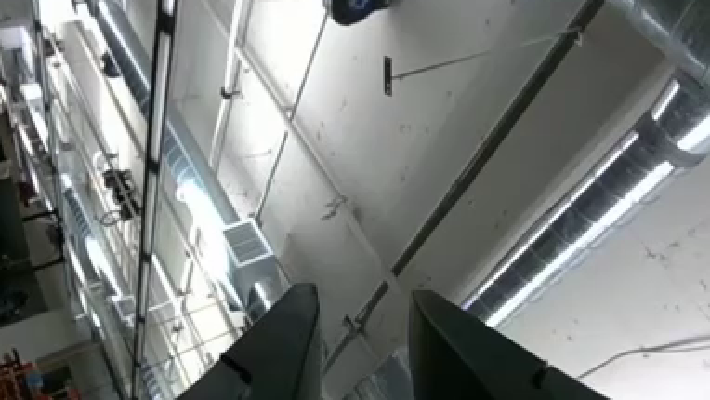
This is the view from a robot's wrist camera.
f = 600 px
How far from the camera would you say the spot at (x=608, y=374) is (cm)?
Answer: Around 224.5 cm.
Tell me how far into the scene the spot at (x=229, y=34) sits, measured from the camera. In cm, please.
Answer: Roughly 353.9 cm.
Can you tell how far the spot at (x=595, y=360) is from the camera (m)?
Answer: 2.273 m from the camera.
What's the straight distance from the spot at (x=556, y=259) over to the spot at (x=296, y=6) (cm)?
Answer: My estimate is 185.7 cm.
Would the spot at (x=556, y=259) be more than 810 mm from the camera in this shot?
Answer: yes
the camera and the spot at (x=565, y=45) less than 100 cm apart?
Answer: no
